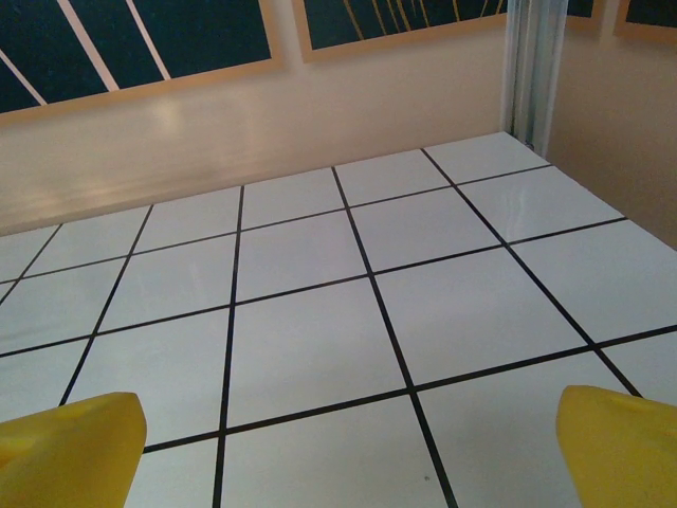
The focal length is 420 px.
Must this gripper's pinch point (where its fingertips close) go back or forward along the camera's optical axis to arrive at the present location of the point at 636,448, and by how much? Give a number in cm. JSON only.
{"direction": "back", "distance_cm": 2.4}

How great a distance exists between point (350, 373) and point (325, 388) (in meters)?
0.017

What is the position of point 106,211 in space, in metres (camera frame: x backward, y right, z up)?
(-0.477, -0.267, 0.054)

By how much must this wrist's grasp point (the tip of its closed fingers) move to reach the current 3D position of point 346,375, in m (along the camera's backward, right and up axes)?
(-0.137, 0.002, -0.030)

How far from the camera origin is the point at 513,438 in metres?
0.187

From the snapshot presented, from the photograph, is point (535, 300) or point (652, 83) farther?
point (652, 83)

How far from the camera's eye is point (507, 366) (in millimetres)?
218

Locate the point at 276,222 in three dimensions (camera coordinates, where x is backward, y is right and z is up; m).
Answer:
(-0.378, -0.056, 0.032)

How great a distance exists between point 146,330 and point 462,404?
210mm

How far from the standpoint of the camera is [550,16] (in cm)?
41.0

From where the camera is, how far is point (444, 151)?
44.3cm

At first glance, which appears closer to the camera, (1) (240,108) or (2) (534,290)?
(2) (534,290)

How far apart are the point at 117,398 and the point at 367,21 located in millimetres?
433

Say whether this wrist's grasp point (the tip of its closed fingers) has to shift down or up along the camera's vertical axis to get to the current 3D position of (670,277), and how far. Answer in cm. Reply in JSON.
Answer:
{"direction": "up", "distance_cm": 2.3}

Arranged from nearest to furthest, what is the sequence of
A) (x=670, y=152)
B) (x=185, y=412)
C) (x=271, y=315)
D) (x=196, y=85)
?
(x=185, y=412) → (x=271, y=315) → (x=670, y=152) → (x=196, y=85)

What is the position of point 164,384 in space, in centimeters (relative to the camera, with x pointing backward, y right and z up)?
(-24.5, -10.2, -7.4)

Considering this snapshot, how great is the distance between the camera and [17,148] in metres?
0.433

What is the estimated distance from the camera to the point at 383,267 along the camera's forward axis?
301 mm

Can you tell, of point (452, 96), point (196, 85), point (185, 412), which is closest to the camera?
point (185, 412)

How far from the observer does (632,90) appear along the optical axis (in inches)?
13.47

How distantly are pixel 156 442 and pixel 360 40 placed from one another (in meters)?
0.400

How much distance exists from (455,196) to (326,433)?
0.239 meters

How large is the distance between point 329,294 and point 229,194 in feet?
0.689

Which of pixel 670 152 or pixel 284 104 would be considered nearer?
pixel 670 152

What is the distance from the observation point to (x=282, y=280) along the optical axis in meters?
0.307

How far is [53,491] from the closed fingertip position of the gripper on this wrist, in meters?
0.055

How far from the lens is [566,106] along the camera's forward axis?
1.404 feet
